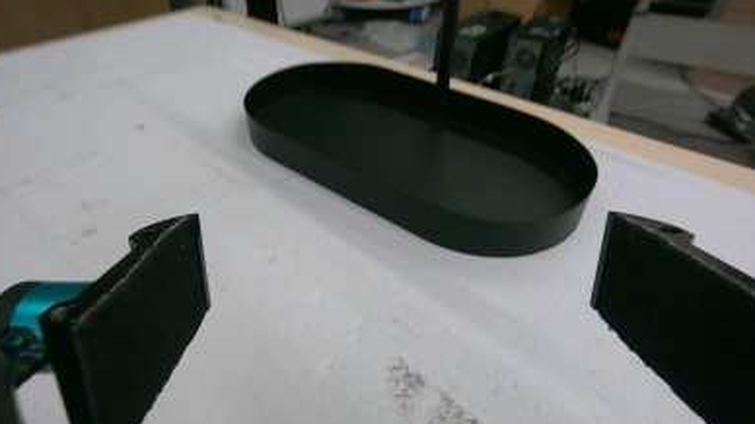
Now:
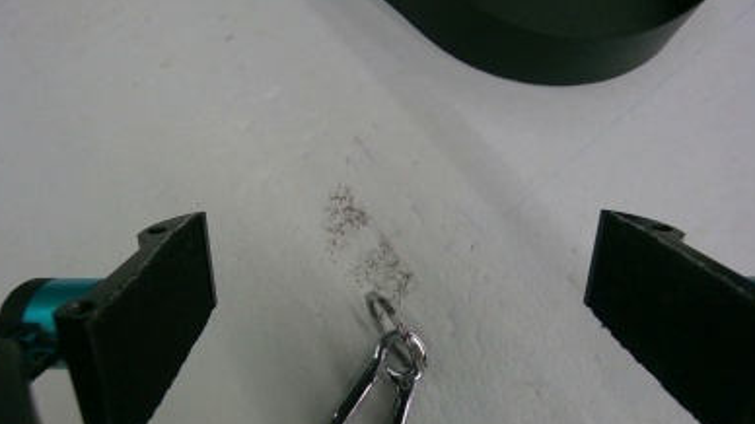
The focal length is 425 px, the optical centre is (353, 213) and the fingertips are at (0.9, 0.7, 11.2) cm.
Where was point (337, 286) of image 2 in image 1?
out of view
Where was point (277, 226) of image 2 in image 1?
[352, 403]
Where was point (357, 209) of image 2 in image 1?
[413, 374]
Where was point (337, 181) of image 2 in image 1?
[390, 355]
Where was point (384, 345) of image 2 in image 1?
out of view
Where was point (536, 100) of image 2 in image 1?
[514, 268]
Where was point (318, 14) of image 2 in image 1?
[335, 234]
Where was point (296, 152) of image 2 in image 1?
[350, 338]
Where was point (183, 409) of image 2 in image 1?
out of view
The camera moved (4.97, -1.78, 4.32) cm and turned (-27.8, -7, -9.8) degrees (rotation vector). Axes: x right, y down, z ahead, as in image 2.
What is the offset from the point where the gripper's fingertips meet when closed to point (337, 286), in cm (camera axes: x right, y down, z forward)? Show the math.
In image 1: out of view, so can't triangulate
Depth by eye ≈ 16.3 cm
Right of the camera = (x - centre x) × depth / focal length = (337 - 353) × 16.3 / 425 = -0.6 cm
Down from the camera = (y - centre y) × depth / focal length = (286 - 213) × 16.3 / 425 = 2.8 cm
Offset = (right, down, depth) - fingertips = (-0.6, 2.8, 16.3) - (0.9, 0.7, 11.2) = (-1.5, 2.1, 5.1) cm
Would closing now pinch that exact spot? no
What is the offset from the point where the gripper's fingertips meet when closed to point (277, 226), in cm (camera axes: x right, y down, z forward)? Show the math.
In image 1: (352, 403)
Lens distortion: small
Without the rotation = (352, 403) rotated by (27.8, 7, 9.8) degrees = (390, 188)
Disparity in x = 390 - 277 = 113 px
Pixels from centre = 390 - 353 = 37 px
Depth = (focal length × move right - pixels from centre × move ahead) / disparity = (425 × 4.97 - 37 × 4.32) / 113 = (2112.25 - 159.84) / 113 = 1952.41 / 113 = 17.3 cm
Right of the camera = (x - centre x) × depth / focal length = (277 - 353) × 17.3 / 425 = -3.1 cm
Down from the camera = (y - centre y) × depth / focal length = (226 - 213) × 17.3 / 425 = 0.5 cm
Offset = (right, down, depth) - fingertips = (-3.1, 0.5, 17.3) - (0.9, 0.7, 11.2) = (-4.0, -0.2, 6.1) cm
Would closing now pinch that exact spot? no
